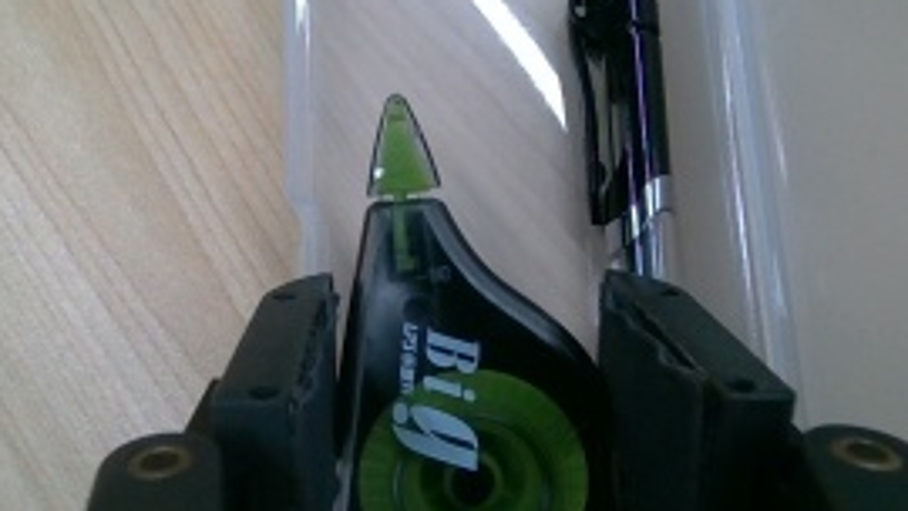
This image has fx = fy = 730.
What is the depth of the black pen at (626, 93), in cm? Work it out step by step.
Real size ≈ 1.4 cm
Edge pixels: (584, 97), (665, 90)
Size in pixels = sqrt((665 - 584)^2 + (97 - 90)^2) = 81 px
Distance from the camera = focal length * real size / size in pixels = 730 * 1.4 / 81 = 12.6 cm
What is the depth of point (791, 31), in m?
0.14
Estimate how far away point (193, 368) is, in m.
0.13
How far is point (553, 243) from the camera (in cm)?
13.4
